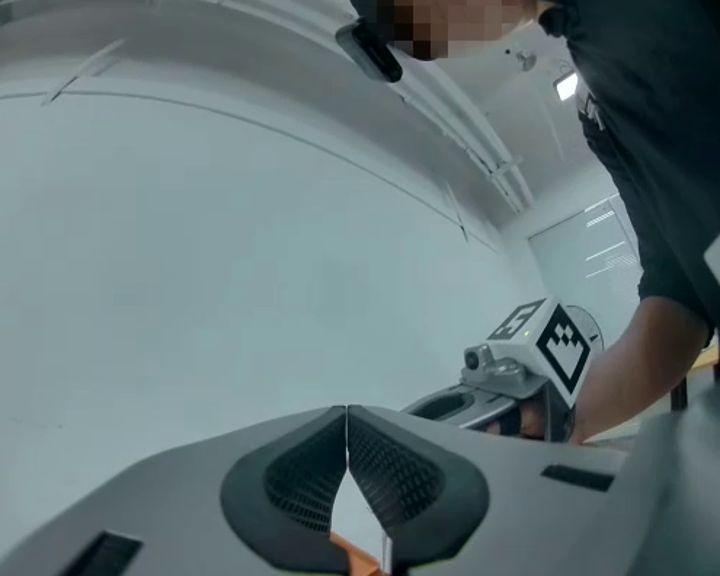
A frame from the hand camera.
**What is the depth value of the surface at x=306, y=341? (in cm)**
~55.0 cm

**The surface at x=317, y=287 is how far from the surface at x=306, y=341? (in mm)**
~165 mm

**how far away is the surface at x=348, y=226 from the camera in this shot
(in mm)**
~807 mm

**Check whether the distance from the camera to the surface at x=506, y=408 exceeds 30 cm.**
no

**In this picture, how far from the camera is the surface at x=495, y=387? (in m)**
~0.158 m

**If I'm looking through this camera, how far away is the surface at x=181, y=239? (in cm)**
~44.1 cm

